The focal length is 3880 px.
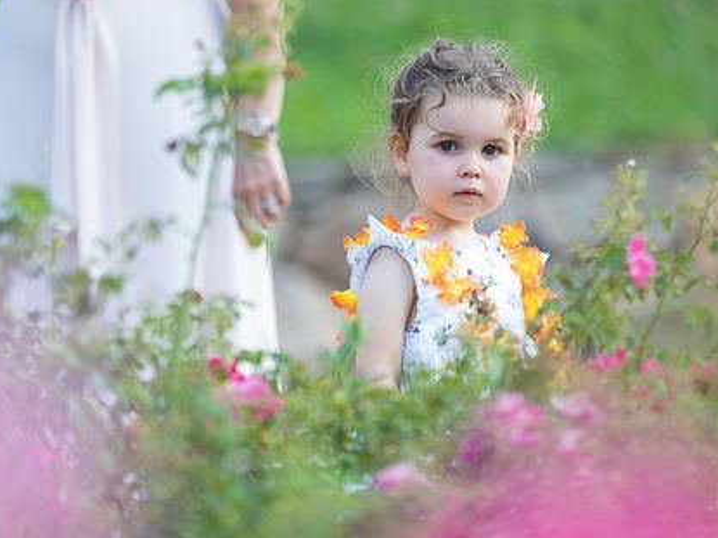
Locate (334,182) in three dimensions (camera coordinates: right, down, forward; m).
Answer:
(-0.09, -0.33, 14.60)

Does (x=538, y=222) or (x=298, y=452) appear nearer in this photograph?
(x=298, y=452)

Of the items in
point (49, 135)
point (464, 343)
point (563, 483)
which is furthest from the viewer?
point (49, 135)

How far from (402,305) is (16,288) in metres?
1.32

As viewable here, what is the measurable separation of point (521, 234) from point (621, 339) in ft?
1.43

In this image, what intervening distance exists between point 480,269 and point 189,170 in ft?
3.82

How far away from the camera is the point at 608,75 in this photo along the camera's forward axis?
1631 centimetres

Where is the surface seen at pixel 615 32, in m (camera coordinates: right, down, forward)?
(1.10, -1.02, 16.74)

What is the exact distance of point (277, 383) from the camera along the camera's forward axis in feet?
16.9

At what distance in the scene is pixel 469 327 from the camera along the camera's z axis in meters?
5.45

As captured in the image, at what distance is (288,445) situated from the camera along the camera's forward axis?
434 cm

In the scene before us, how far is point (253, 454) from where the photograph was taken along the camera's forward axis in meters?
4.31

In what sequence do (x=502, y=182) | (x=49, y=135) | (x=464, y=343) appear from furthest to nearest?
(x=49, y=135)
(x=502, y=182)
(x=464, y=343)

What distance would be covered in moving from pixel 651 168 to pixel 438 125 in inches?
350

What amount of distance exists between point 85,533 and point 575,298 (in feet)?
6.70

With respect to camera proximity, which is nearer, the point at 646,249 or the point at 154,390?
the point at 154,390

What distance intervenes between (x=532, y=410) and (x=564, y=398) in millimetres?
133

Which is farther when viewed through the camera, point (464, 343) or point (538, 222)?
point (538, 222)

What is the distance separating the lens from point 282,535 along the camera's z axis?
3.67 metres

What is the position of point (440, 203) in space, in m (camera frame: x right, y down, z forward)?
(0.13, -0.10, 6.04)

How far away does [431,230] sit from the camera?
6.09m

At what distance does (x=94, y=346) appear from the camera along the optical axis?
4202 mm

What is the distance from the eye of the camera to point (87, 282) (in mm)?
4425
